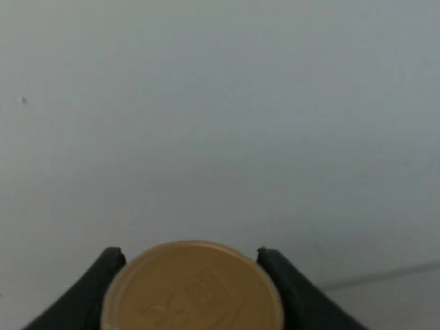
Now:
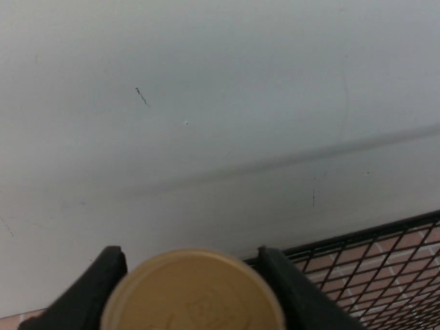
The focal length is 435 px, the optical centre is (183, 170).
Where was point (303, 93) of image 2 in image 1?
hidden
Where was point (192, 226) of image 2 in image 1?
out of view
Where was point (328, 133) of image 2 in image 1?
hidden
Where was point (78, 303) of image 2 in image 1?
on the gripper
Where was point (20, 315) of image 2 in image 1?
out of view
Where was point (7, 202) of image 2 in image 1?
out of view
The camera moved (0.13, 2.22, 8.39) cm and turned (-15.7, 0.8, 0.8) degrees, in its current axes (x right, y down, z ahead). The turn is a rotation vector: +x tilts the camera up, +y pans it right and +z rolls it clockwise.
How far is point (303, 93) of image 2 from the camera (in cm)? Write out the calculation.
Same point in image 1: hidden, so can't triangulate
Depth ≈ 24.8 cm
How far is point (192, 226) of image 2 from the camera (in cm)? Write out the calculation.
Same point in image 1: out of view, so can't triangulate
Depth ≈ 34.1 cm
